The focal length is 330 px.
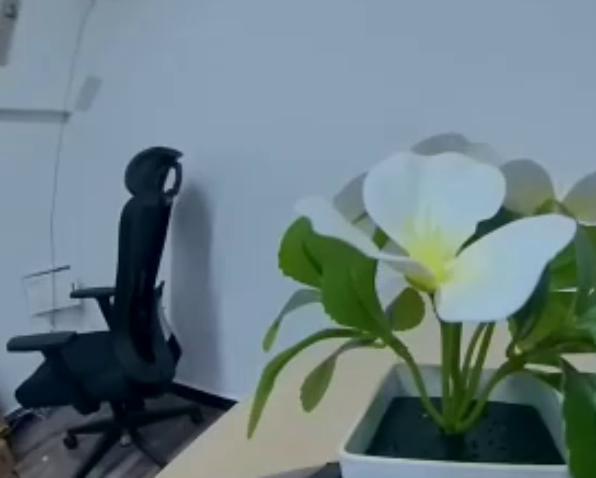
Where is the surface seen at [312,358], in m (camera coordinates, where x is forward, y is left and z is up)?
(0.479, -0.013, -0.171)

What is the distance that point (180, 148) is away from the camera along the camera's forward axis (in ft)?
4.92

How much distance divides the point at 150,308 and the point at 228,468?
3.505ft

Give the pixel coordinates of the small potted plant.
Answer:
(459, 395)

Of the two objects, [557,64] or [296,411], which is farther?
[557,64]

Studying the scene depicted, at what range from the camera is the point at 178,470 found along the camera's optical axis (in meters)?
0.29

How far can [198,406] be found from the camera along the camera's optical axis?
1582 mm

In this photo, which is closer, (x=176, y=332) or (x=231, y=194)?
(x=231, y=194)

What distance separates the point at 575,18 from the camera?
2.284ft

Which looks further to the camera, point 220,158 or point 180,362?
point 180,362

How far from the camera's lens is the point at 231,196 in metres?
1.38

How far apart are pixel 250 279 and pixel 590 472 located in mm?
1370

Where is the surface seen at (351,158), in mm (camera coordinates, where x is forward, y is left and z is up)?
(1104, -161, 261)

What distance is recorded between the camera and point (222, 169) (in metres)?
1.39

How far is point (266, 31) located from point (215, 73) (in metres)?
0.25

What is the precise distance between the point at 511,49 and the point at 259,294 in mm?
1212

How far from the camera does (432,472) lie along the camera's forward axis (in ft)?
0.18

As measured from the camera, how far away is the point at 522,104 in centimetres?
80.5
